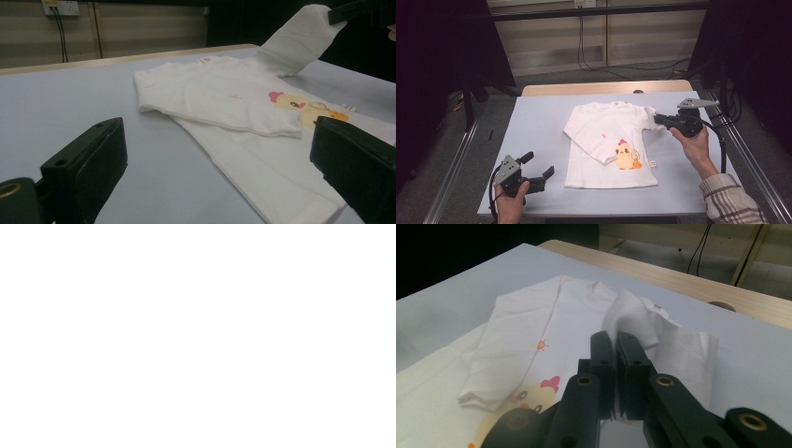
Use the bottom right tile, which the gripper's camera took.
The image puts the surface at 551,387 at a depth of 9.6 in.
In the real scene, the surface at 482,319 and the surface at 746,330 are separated by 16.4 in, point to point.
Measured point to point, the surface at 623,251 and the surface at 531,352 are 75.5 in apart.
